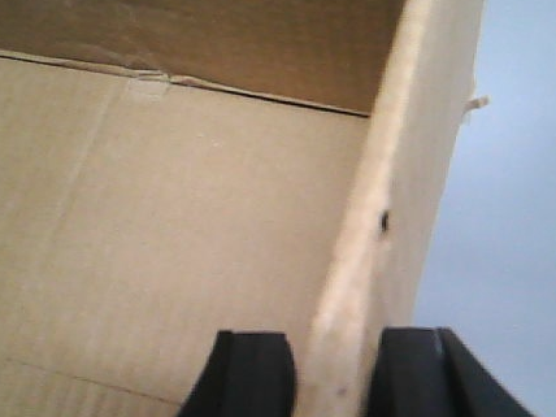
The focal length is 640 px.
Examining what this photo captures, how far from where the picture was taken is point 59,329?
309mm

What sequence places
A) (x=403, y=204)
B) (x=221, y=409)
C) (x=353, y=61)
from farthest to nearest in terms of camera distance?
(x=353, y=61), (x=403, y=204), (x=221, y=409)

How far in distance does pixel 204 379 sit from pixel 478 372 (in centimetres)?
4.0

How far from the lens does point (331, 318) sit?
8.9 centimetres

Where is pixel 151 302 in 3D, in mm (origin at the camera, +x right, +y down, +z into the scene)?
(-59, 44, 306)

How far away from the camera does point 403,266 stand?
141 millimetres

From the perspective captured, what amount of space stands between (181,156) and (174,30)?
64 mm

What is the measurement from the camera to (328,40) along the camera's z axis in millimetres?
279

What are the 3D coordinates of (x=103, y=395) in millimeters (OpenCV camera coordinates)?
(-76, 82, 291)

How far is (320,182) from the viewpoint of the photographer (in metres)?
0.310

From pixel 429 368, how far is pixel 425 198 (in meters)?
0.084

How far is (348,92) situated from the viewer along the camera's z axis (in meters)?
0.311

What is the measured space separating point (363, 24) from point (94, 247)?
0.548 ft

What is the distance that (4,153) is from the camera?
0.348 meters

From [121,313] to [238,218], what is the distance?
0.070 meters

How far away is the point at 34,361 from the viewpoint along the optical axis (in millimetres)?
304

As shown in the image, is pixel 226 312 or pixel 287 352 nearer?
pixel 287 352

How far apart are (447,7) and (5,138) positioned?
28.1 centimetres

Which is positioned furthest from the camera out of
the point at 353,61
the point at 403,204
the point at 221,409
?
the point at 353,61

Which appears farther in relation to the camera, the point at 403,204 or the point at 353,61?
the point at 353,61

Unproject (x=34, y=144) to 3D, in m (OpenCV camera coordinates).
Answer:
(-0.127, -0.033, 0.347)

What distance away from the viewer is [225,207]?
0.320 metres

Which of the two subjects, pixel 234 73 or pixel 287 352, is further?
pixel 234 73
